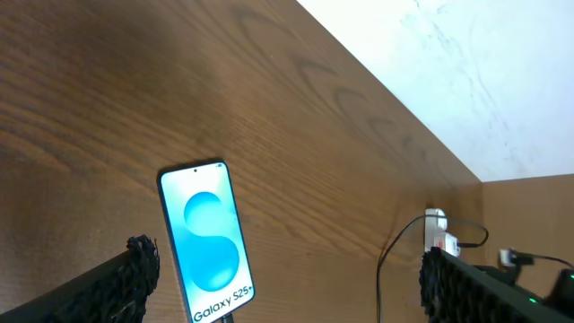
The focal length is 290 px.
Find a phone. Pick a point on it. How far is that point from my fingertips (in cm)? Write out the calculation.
Where the fingertips would meet: pixel (286, 265), depth ≈ 9.5 cm
Phone: pixel (194, 184), depth ≈ 29.4 cm
Ahead = object depth − fingertip depth = 29.4 − 9.5 = 19.9 cm
Right of the fingertips ≈ -9.5 cm
Down from the fingertips ≈ -1.1 cm
Straight-line distance = √(ahead² + right² + down²) = √(19.9² + (-9.5)² + (-1.1)²) = 22.1 cm
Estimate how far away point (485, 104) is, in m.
0.620
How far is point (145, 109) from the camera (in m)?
0.281
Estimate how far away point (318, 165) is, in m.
0.439
